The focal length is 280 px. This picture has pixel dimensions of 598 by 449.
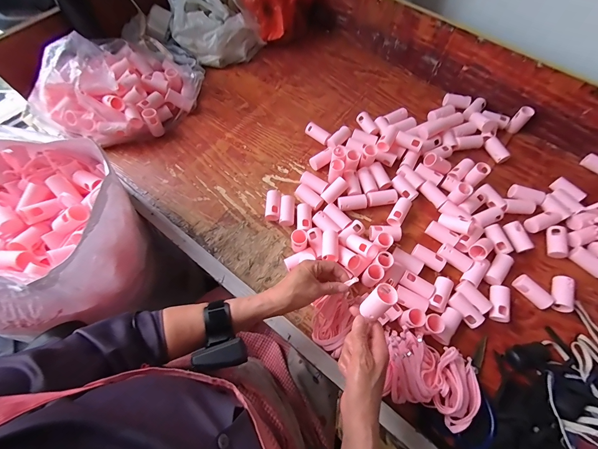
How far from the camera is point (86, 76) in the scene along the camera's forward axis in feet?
1.904

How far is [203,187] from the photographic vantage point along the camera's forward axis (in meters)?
0.660

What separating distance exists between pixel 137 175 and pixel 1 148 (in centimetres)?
23.0

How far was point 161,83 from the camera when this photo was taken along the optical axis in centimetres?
74.0

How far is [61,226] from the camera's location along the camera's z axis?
495 mm

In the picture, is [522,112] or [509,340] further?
[522,112]

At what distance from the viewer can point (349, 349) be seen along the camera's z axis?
1.255ft

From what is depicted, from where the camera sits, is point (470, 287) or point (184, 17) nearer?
point (470, 287)

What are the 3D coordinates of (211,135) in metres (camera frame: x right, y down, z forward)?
(-0.231, -0.236, 0.733)

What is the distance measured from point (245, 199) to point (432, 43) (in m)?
0.640

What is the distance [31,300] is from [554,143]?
1146mm

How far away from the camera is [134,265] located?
55.2 cm

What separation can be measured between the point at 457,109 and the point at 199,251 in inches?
29.46

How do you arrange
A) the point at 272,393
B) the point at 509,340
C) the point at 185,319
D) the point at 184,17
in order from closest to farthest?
the point at 185,319 < the point at 272,393 < the point at 509,340 < the point at 184,17

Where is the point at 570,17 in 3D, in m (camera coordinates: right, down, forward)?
(0.608, -0.462, 0.601)

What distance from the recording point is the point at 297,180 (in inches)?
25.89

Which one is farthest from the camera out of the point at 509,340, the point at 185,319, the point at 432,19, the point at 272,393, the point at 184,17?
the point at 184,17

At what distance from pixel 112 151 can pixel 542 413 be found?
1032 millimetres

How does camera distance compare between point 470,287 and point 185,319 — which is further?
point 470,287

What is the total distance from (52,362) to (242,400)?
7.16 inches

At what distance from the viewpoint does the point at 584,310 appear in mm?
520

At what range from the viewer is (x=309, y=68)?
32.71 inches

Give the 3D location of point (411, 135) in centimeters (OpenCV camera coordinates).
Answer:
(28.1, -22.4, 68.3)
